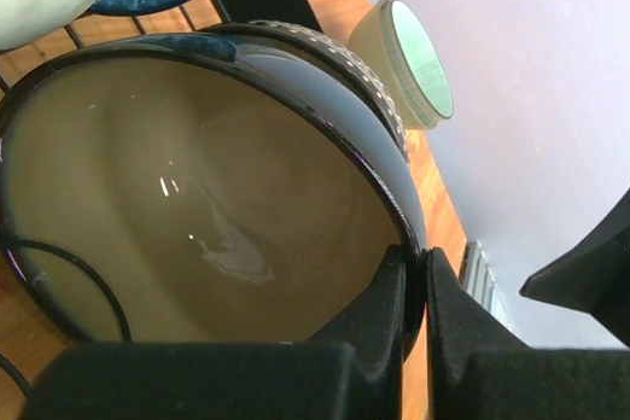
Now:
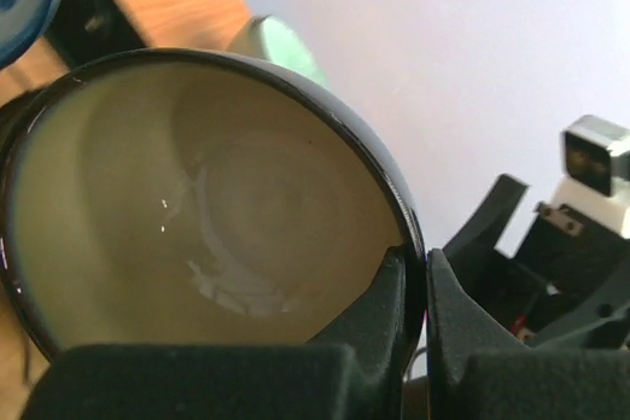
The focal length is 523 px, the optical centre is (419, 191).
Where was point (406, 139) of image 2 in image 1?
[510, 140]
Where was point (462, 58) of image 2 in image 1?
[578, 60]
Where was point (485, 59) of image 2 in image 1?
[603, 62]
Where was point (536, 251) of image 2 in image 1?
out of view
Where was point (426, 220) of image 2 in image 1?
[522, 226]
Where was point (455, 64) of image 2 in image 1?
[570, 65]
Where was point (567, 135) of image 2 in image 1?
out of view
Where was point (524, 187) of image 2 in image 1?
out of view
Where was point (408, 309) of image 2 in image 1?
on the gripper
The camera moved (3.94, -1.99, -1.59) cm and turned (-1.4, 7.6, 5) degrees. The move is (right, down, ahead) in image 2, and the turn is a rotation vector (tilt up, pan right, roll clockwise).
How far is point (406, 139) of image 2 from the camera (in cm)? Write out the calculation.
In image 1: (510, 140)
Lens distortion: small
Corrected for the turn = (510, 140) rotated by (1.4, -7.6, -5) degrees = (435, 123)
Shift in x = 435 − 406 = 29 px
Pixels from centre = 435 − 419 = 16 px
Depth = (focal length × move right − pixels from centre × move ahead) / shift = (523 × 3.94 − 16 × (-1.59)) / 29 = (2060.62 − (-25.44)) / 29 = 2086.06 / 29 = 71.9 cm
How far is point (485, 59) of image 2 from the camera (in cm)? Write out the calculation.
In image 1: (603, 62)
Lens distortion: small
Corrected for the turn = (603, 62) rotated by (1.4, -7.6, -5) degrees = (517, 41)
Shift in x = 517 − 485 = 32 px
Pixels from centre = 517 − 419 = 98 px
Depth = (focal length × move right − pixels from centre × move ahead) / shift = (523 × 3.94 − 98 × (-1.59)) / 32 = (2060.62 − (-155.82)) / 32 = 2216.44 / 32 = 69.3 cm
